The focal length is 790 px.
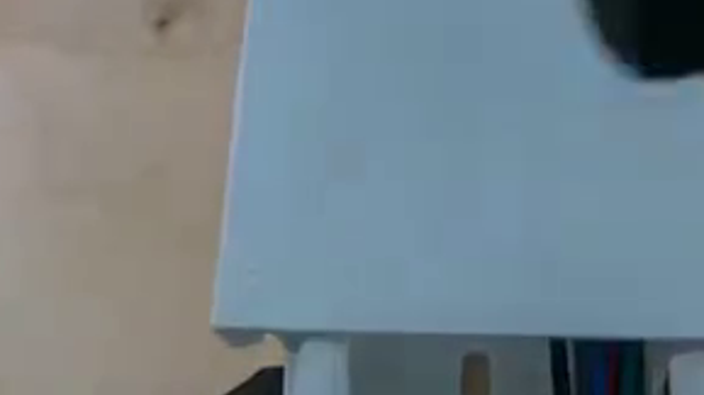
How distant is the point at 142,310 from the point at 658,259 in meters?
0.093

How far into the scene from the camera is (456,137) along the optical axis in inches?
3.35

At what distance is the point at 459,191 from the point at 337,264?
0.015m

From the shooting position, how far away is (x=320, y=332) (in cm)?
7.9

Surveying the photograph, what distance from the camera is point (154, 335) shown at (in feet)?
0.453

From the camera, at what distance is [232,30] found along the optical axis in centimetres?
16.0

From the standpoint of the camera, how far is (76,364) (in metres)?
0.140

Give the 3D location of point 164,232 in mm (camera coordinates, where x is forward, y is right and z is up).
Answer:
(145, -34, -7)

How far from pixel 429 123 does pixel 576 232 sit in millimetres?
20

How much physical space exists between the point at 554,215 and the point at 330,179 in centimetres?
2.4

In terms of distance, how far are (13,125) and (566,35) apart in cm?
11.2

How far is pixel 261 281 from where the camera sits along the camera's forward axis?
0.081 meters

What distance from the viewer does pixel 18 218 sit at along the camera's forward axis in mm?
150

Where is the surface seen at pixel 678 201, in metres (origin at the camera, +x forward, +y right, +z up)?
(0.080, 0.034, 0.000)

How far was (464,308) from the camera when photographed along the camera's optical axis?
0.256 ft

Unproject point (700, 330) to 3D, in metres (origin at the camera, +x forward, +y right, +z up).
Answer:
(0.075, 0.035, -0.013)

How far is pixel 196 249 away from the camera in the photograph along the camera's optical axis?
0.143m

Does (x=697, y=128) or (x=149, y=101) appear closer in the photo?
(x=697, y=128)

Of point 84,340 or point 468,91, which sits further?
point 84,340

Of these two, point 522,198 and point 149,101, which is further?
point 149,101
